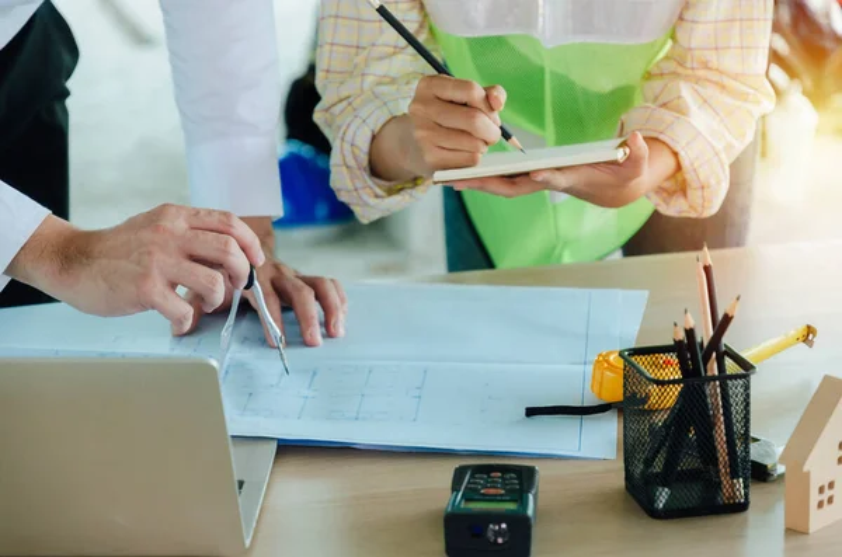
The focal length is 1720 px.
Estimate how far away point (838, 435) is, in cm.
113.1
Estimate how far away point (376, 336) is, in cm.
142.2
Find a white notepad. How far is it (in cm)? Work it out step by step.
Position in the image: (538, 160)
Endpoints: (432, 176), (626, 148)
Span in the image = sqrt((626 - 432)**2 + (176 - 148)**2) = 196 px
True span ~ 15.6 cm
Distance from the camera = focal length * true span / span in the image = 1720 * 15.6 / 196 = 136.9 cm
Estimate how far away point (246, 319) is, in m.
1.47
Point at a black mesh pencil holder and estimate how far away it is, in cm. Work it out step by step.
Position in the image: (686, 435)
Endpoints: (668, 345), (700, 515)
Span in the image = sqrt((700 - 668)**2 + (515 - 345)**2) = 173 px
True span ~ 11.5 cm
Distance from the camera = focal length * true span / span in the image = 1720 * 11.5 / 173 = 114.3 cm
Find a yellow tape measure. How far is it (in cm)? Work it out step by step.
Position in the image: (670, 371)
Endpoints: (591, 382), (813, 337)
Span in the image = sqrt((813 - 591)**2 + (382 - 337)**2) = 227 px
True span ~ 16.8 cm
Distance from the camera = focal length * true span / span in the image = 1720 * 16.8 / 227 = 127.3 cm
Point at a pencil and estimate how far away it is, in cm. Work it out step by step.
Position in the image: (719, 364)
Endpoints: (702, 246), (738, 495)
Span in the image = sqrt((738 - 702)**2 + (495 - 246)**2) = 252 px
True span ~ 17.1 cm
Distance from the camera = focal length * true span / span in the image = 1720 * 17.1 / 252 = 116.7 cm
